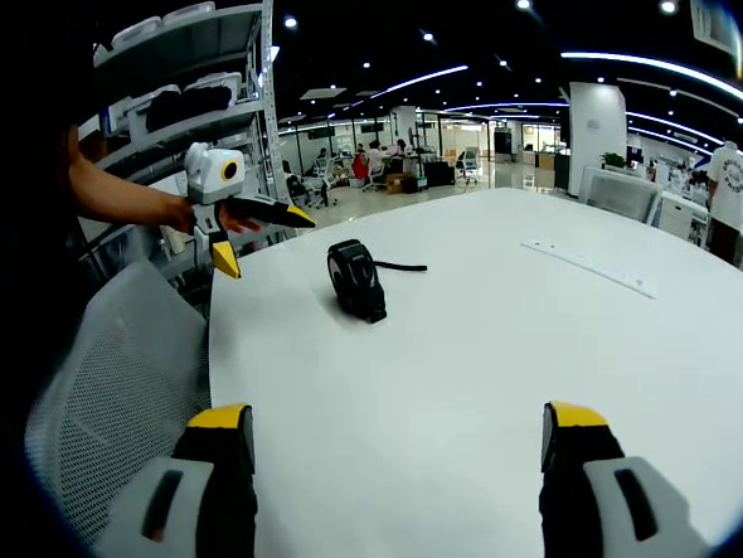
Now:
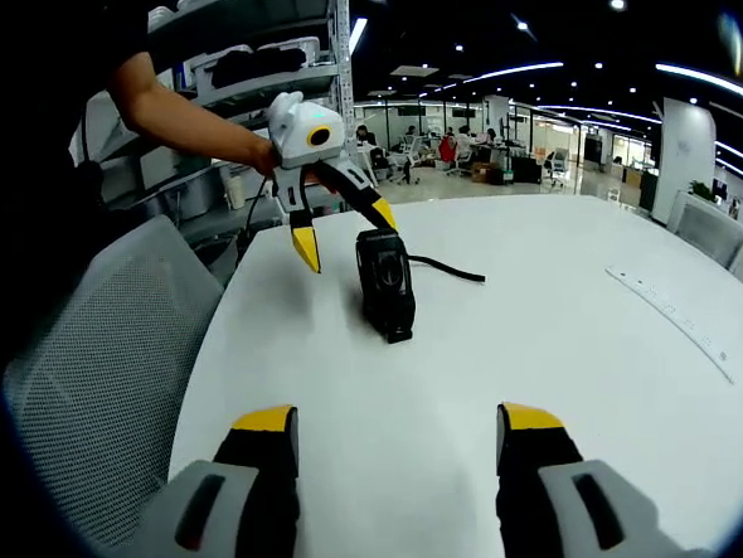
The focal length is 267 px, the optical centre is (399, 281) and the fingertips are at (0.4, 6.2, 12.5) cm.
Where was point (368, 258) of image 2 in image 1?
[344, 263]
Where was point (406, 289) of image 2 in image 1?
[374, 281]
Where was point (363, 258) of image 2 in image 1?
[339, 265]
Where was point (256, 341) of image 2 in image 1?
[259, 350]
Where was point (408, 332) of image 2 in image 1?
[384, 312]
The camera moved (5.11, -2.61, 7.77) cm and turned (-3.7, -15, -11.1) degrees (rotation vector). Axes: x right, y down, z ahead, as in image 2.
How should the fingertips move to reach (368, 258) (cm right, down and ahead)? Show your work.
Same point in image 1: (344, 263)
Lens distortion: small
Without the rotation = (344, 263) rotated by (3.7, 15, 11.1) degrees = (420, 243)
Shift in x = 420 - 368 = 52 px
Pixels from centre = 420 - 399 = 21 px
Depth = (focal length * move right - pixels from centre * move ahead) / shift = (267 * 5.11 - 21 * 7.77) / 52 = (1364.37 - 163.17) / 52 = 1201.2 / 52 = 23.1 cm
Right of the camera = (x - centre x) * depth / focal length = (368 - 399) * 23.1 / 267 = -2.7 cm
Down from the camera = (y - centre y) * depth / focal length = (258 - 281) * 23.1 / 267 = -2.0 cm
Offset = (right, down, depth) - fingertips = (-2.7, -2.0, 23.1) - (0.4, 6.2, 12.5) = (-3.1, -8.2, 10.6) cm
Between the fingers? no
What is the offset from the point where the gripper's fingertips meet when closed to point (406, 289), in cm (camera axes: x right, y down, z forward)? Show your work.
Same point in image 1: (374, 281)
Lens distortion: small
Without the rotation = (374, 281) rotated by (3.7, 15, 11.1) degrees = (446, 266)
Shift in x = 446 - 406 = 40 px
Pixels from centre = 446 - 399 = 47 px
Depth = (focal length * move right - pixels from centre * move ahead) / shift = (267 * 5.11 - 47 * 7.77) / 40 = (1364.37 - 365.19) / 40 = 999.18 / 40 = 25.0 cm
Right of the camera = (x - centre x) * depth / focal length = (406 - 399) * 25.0 / 267 = 0.7 cm
Down from the camera = (y - centre y) * depth / focal length = (289 - 281) * 25.0 / 267 = 0.7 cm
Offset = (right, down, depth) - fingertips = (0.7, 0.7, 25.0) - (0.4, 6.2, 12.5) = (0.3, -5.5, 12.5) cm
Between the fingers? no
